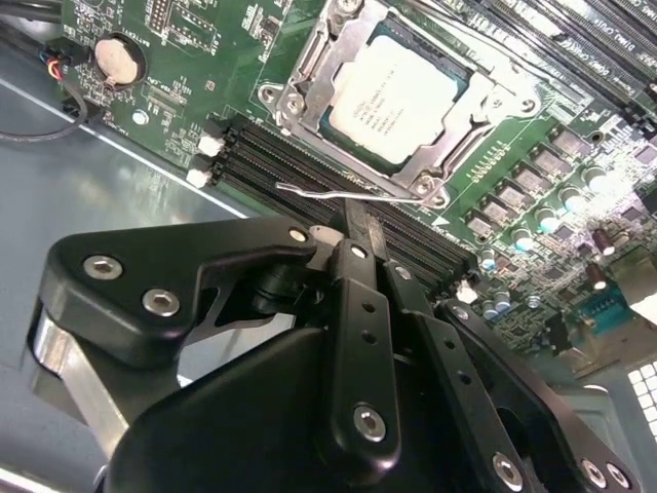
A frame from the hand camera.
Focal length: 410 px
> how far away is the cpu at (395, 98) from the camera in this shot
167 mm
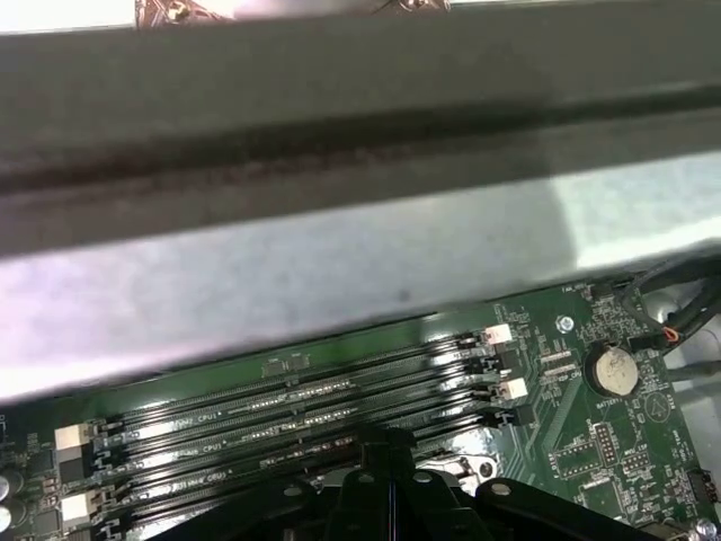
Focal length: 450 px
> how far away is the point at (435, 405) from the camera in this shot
175 mm
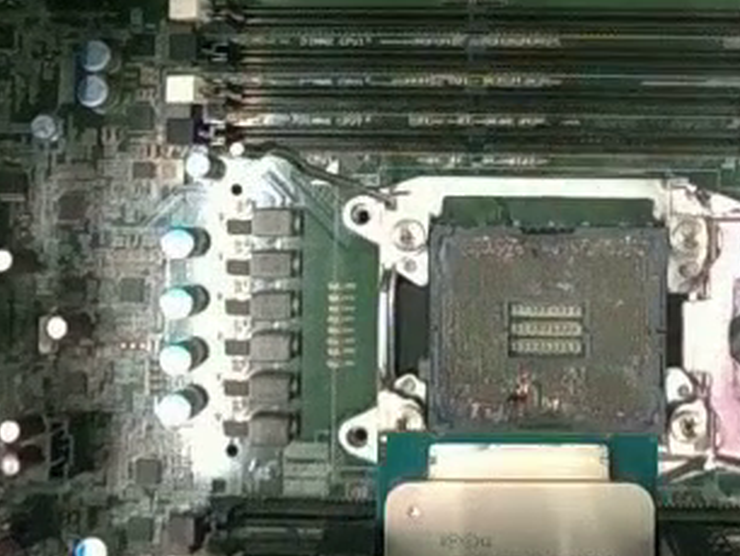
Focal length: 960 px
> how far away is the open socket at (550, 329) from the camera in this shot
238 mm
